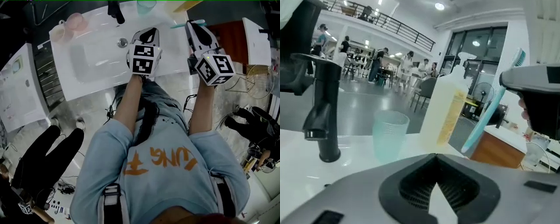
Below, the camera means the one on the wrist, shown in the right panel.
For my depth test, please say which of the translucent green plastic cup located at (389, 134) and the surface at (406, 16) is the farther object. surface at (406, 16)
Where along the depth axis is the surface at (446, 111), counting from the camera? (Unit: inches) 9.9
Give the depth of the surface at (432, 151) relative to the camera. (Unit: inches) 11.2
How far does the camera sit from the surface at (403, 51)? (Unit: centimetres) 524.7
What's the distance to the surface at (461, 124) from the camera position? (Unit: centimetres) 257.6
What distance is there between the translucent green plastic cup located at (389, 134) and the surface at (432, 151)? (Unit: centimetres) 15.0
